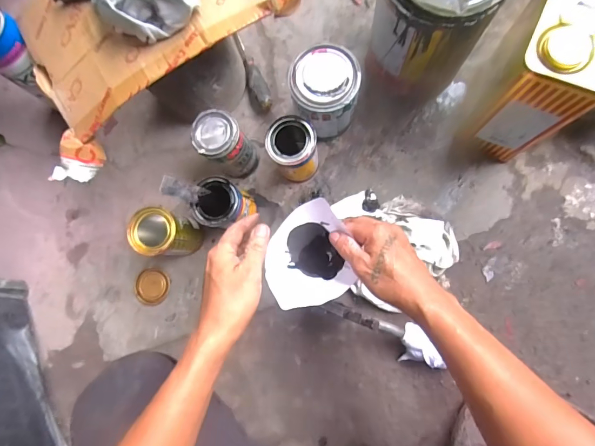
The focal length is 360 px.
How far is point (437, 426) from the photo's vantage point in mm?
594

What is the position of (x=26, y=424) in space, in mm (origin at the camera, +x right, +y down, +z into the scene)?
(-407, 303, 536)

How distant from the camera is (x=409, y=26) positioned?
463 millimetres

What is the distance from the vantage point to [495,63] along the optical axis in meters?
0.564

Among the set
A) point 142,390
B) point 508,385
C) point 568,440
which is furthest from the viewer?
point 142,390

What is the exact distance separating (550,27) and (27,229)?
2.889ft

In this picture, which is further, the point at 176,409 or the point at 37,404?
the point at 37,404

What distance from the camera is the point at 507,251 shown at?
0.596 metres

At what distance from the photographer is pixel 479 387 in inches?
12.29

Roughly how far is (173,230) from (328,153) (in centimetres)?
29.5

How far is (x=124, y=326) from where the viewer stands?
649 mm

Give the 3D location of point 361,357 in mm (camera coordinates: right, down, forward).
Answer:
(112, 234, 620)

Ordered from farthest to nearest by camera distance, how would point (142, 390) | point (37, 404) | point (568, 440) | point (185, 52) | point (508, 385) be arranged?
point (37, 404)
point (185, 52)
point (142, 390)
point (508, 385)
point (568, 440)

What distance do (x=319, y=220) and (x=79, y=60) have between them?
1.267 ft

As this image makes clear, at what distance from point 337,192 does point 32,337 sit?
0.588 metres

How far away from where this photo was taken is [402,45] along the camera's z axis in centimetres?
49.8

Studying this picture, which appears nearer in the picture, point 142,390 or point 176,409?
point 176,409

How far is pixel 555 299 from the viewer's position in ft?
1.884

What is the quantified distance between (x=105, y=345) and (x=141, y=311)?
0.093m

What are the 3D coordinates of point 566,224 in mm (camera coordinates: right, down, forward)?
(441, 2, 586)

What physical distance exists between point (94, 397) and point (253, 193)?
1.275 ft

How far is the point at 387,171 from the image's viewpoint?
628 millimetres

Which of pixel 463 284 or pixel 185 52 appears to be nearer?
pixel 185 52
